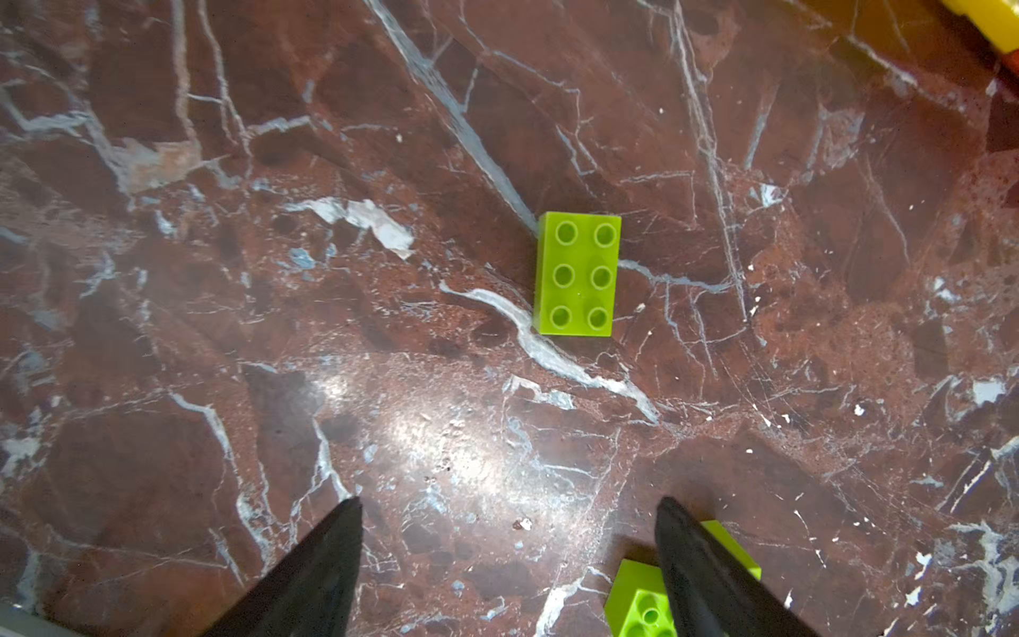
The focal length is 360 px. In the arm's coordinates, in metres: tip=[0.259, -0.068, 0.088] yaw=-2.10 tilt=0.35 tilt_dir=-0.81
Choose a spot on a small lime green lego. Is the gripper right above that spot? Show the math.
Small lime green lego: pixel (638, 616)
Where the gripper would land: (487, 405)
Gap right in the picture ≈ 0.073 m
Gap up in the picture ≈ -0.097 m
Picture right, in the arm's axes = (cos(yaw), sin(yaw)) = (cos(-2.10), sin(-2.10)) = (-0.505, -0.863)
Picture up, in the arm's axes = (-sin(yaw), cos(yaw)) = (0.863, -0.505)
Move = gap right × picture right + gap up × picture up = 0.073 × (-0.505, -0.863) + (-0.097) × (0.863, -0.505) = (-0.121, -0.014) m
Target = tip + move = (0.259, -0.068) + (-0.121, -0.014) = (0.138, -0.082) m
Distance to move = √((-0.121)² + (-0.014)²) = 0.122 m
Lined up (within 0.02 m)? 0.122 ≥ 0.02, so no
